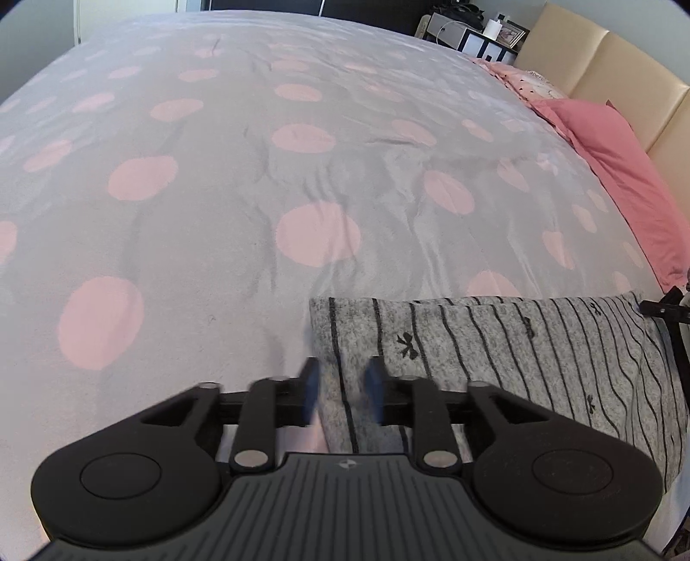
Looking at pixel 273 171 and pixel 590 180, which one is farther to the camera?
pixel 590 180

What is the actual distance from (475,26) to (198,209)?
1.91m

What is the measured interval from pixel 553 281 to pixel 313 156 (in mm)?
303

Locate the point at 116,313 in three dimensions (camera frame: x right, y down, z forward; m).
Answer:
(-0.153, 0.017, 0.173)

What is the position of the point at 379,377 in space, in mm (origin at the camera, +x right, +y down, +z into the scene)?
(11, 32, 114)

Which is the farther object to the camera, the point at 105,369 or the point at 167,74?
the point at 167,74

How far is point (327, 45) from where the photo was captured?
63.2 cm

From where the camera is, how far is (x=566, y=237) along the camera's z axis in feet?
1.27

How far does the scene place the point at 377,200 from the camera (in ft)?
0.99

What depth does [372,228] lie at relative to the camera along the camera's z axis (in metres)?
0.28

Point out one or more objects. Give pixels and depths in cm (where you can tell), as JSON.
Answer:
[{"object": "beige headboard", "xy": [604, 65]}, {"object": "bed cover", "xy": [216, 194], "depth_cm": 25.4}]

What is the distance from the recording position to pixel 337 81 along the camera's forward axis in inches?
18.93

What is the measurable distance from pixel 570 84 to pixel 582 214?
1051mm

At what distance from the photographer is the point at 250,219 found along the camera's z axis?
0.810ft

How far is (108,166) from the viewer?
24.4 cm

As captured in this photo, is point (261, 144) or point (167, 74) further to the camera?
point (167, 74)

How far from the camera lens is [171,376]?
0.541ft

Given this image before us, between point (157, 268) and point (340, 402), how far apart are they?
6.14 inches
